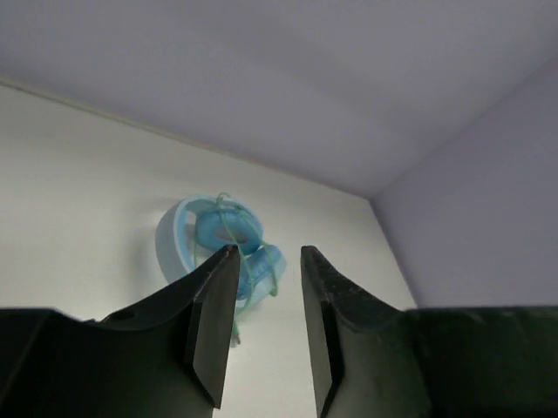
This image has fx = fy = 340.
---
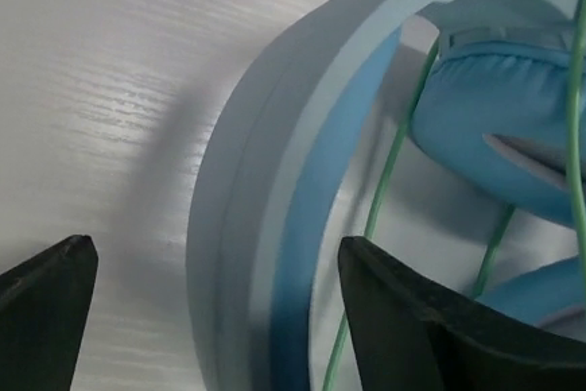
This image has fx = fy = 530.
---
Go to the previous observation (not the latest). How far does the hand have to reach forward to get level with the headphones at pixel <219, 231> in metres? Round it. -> 0.24 m.
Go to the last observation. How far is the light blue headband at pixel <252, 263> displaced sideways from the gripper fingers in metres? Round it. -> Right 0.01 m.
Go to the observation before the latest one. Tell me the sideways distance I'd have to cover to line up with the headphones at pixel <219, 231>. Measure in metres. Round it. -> Left 0.09 m.
